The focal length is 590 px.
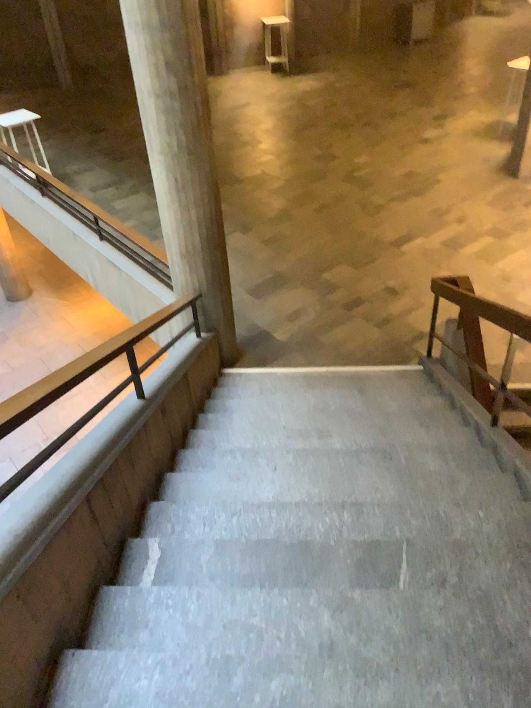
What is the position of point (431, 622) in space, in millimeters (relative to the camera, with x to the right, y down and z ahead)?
(585, 965, 2053)

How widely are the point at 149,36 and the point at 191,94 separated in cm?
48

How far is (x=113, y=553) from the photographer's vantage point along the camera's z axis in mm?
2490

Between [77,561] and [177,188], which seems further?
[177,188]

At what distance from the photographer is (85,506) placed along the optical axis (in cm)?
222

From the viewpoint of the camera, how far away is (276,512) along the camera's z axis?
2.85 metres

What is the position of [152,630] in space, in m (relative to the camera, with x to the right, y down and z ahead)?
(-0.39, 0.98, 2.03)

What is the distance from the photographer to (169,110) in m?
4.36

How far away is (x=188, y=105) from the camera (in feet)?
14.3

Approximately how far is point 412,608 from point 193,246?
3513 mm

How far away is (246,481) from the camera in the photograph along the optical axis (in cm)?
319

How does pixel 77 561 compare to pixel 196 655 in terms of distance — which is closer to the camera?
pixel 196 655

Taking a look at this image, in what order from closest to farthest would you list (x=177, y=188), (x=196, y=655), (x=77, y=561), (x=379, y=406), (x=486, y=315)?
(x=196, y=655), (x=77, y=561), (x=486, y=315), (x=379, y=406), (x=177, y=188)

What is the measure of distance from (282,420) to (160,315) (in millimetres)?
1224

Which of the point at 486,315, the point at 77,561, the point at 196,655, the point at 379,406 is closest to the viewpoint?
the point at 196,655

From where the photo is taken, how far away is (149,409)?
10.3 feet

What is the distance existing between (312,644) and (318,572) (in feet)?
1.37

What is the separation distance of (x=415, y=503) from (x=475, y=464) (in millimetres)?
646

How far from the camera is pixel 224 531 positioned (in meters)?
2.68

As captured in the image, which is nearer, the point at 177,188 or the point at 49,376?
the point at 49,376

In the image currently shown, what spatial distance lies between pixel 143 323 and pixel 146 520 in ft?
3.60

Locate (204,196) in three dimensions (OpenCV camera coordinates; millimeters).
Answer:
(-484, -1219, 4766)

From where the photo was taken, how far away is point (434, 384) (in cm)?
487
